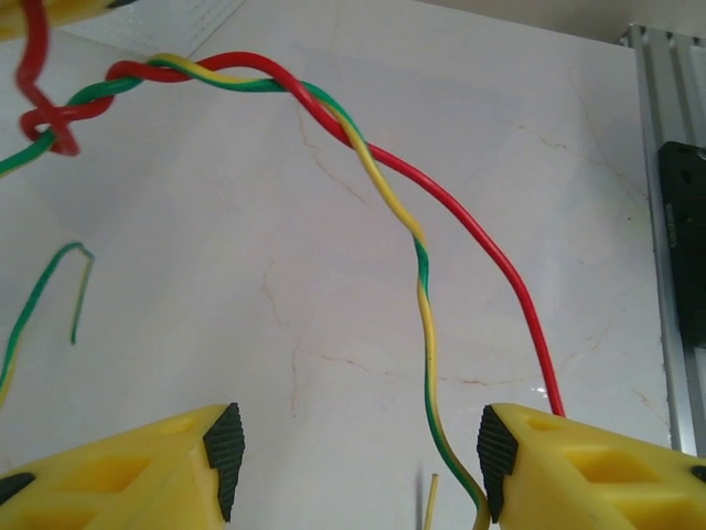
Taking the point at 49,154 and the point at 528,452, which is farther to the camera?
the point at 49,154

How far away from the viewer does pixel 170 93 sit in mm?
388

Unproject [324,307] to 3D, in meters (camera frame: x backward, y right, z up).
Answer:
(-0.285, -0.019, -0.028)

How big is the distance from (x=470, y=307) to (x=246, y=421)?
15.8cm

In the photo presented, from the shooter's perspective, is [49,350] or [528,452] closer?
[528,452]

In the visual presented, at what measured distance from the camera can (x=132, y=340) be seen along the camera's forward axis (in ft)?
0.867

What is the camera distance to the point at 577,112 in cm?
41.1

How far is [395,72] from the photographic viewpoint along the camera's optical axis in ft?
1.395

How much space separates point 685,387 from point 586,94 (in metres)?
0.292

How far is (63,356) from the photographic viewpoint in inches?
10.10

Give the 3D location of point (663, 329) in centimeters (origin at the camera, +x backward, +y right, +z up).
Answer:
(-29.1, 21.0, -4.4)

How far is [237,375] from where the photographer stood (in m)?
0.257

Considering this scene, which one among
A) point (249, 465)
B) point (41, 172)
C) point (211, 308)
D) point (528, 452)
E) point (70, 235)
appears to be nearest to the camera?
point (528, 452)

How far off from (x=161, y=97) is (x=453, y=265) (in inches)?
11.59

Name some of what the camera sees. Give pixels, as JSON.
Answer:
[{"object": "red strand", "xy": [487, 250]}, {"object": "yellow-green cable", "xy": [425, 353]}]

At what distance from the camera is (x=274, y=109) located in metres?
0.385

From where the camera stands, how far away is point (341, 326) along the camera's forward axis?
27.8 cm
